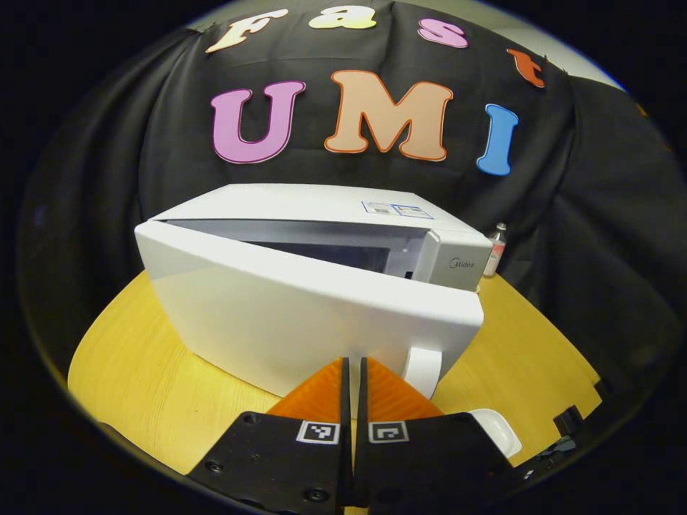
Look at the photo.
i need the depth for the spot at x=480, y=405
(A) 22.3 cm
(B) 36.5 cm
(A)
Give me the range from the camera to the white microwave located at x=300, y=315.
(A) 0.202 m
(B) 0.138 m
(B)
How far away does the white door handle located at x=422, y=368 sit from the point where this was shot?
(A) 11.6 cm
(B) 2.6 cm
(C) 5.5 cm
(A)
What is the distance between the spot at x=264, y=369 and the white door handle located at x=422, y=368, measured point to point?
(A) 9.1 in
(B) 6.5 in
(B)
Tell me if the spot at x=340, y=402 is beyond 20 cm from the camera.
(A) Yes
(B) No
(B)
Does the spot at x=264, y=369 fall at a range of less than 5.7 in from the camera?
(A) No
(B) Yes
(A)
